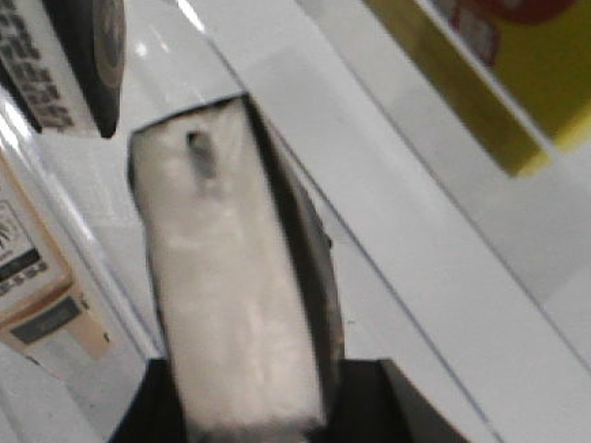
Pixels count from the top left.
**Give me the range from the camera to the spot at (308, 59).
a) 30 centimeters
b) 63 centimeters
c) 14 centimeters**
a) 30 centimeters

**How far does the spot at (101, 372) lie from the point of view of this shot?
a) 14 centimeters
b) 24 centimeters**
b) 24 centimeters

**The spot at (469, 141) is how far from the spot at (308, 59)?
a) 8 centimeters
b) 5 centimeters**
a) 8 centimeters

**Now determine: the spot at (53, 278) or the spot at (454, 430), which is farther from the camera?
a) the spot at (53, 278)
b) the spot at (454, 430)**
a) the spot at (53, 278)

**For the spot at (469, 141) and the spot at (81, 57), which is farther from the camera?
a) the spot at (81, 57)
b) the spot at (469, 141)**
b) the spot at (469, 141)

